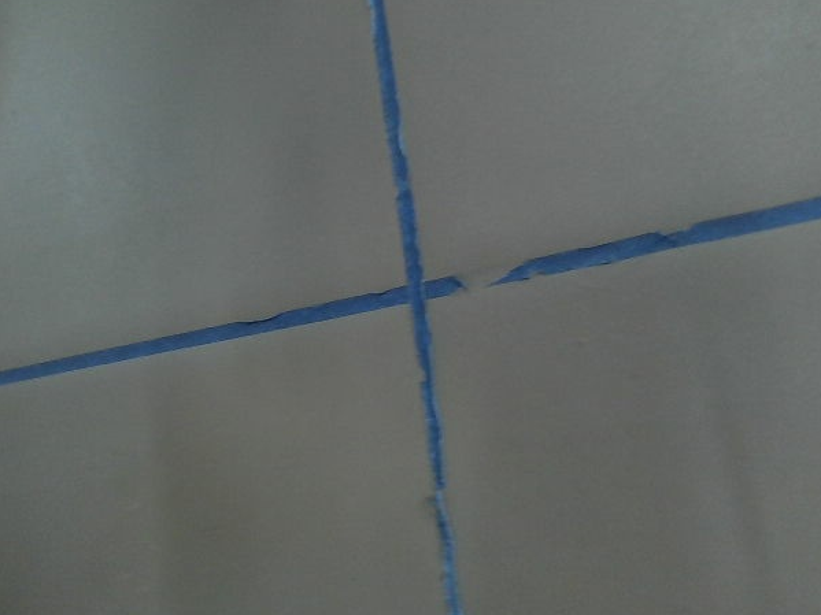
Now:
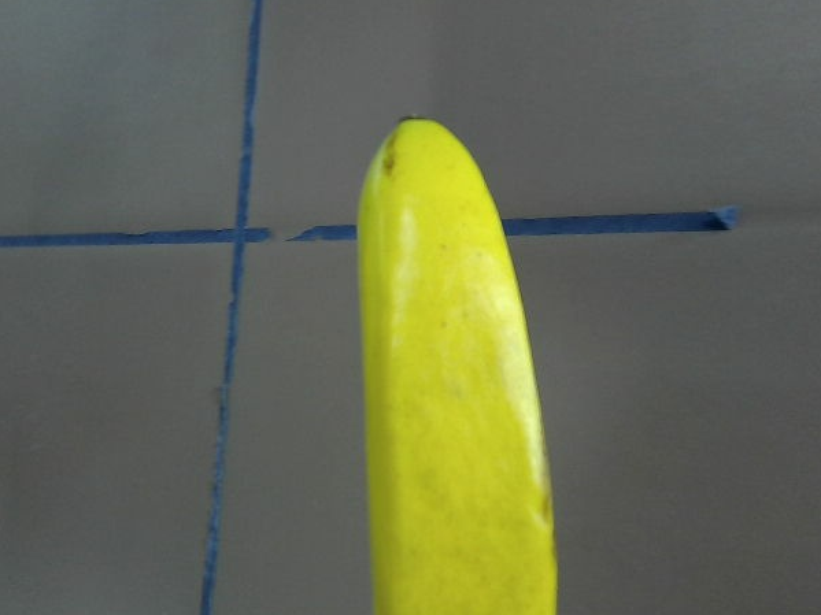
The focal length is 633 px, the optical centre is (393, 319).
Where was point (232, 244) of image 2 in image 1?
[407, 306]
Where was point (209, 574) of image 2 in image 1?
out of view
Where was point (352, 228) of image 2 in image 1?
[584, 251]
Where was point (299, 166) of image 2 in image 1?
[483, 192]
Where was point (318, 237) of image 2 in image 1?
[534, 273]
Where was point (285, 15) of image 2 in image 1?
[418, 21]
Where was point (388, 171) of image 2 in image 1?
moved
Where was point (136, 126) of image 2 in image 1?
[234, 188]
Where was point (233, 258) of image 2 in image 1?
[413, 323]
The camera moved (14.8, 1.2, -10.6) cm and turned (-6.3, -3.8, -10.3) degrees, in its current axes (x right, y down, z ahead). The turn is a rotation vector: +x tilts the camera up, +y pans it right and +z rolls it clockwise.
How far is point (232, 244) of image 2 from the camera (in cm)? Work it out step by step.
Match in image 1: (407, 306)
Lens distortion: small
Corrected for the turn = (407, 306) rotated by (6.3, 3.8, 10.3) degrees = (458, 243)
Parallax in x = 458 - 232 = 226 px
Pixels from centre = 458 - 393 = 65 px
Depth = (focal length · move right - pixels from centre · move ahead) / parallax = (633 · 14.8 - 65 · (-10.6)) / 226 = (9368.4 - (-689)) / 226 = 10057.4 / 226 = 44.5 cm
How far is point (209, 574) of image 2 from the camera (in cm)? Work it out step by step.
Match in image 1: out of view, so can't triangulate
Estimated depth ≈ 42.5 cm
